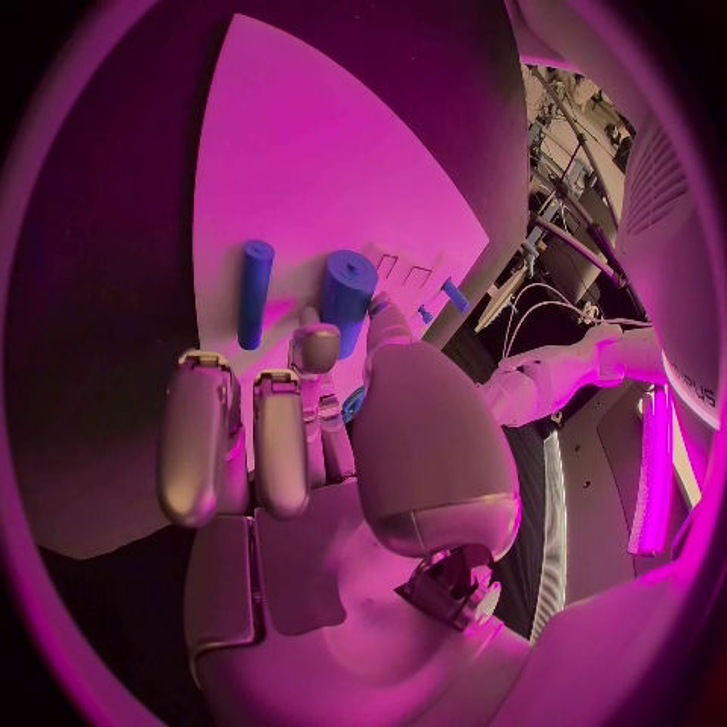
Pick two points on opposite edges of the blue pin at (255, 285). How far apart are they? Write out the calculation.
True span ≈ 5.0 cm
Edges: (251, 350), (259, 242)
Span in the image = sqrt((259 - 251)^2 + (350 - 242)^2) = 108 px
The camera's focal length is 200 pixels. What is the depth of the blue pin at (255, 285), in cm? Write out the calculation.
Depth = focal length * true span / span in the image = 200 * 5.0 / 108 = 9.3 cm
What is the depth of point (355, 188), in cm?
10.1
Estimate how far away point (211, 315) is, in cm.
9.5
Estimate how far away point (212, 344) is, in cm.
10.6
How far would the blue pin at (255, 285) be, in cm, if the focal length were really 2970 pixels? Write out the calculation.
Depth = focal length * true span / span in the image = 2970 * 5.0 / 108 = 137.5 cm
